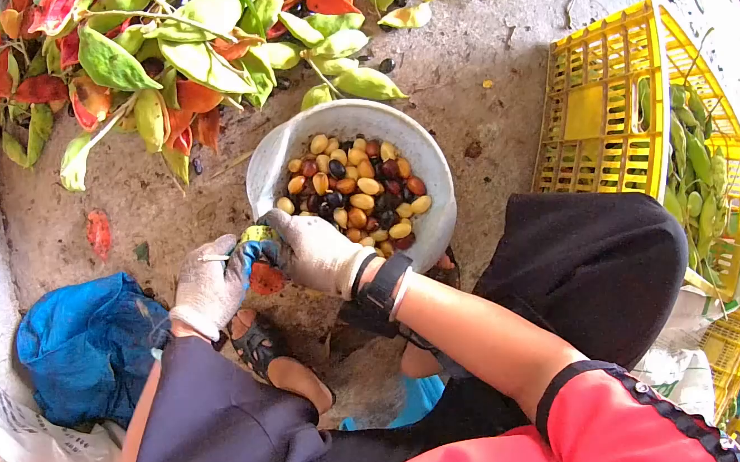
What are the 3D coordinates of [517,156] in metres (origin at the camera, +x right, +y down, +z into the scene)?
(0.281, -0.142, 0.597)

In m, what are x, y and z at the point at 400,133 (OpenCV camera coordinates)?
(0.047, -0.144, 0.492)

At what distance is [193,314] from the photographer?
0.982 feet

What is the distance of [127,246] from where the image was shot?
0.47m

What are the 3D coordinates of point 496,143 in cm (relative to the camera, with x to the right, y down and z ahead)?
(23.5, -16.2, 58.7)

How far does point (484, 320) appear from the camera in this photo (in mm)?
309

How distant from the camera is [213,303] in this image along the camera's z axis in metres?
0.31

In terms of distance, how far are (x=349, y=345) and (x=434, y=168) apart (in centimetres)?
32.3

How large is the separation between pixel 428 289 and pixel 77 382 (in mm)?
589

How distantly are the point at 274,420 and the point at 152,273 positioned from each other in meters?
0.39

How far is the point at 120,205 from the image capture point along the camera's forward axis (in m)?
0.45

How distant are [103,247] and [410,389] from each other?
61.0 centimetres

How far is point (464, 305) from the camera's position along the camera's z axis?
31.7cm

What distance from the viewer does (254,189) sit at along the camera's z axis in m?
0.43

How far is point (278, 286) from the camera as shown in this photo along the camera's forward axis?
16.94 inches

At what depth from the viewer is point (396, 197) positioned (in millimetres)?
518
